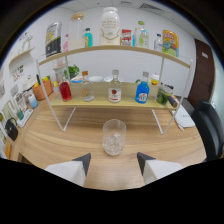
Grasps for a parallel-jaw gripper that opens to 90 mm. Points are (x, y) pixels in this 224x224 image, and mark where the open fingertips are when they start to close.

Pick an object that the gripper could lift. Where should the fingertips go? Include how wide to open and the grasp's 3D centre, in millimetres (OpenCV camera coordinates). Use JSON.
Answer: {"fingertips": [[100, 133], [128, 134]], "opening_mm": 83, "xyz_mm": [7, 62, 243]}

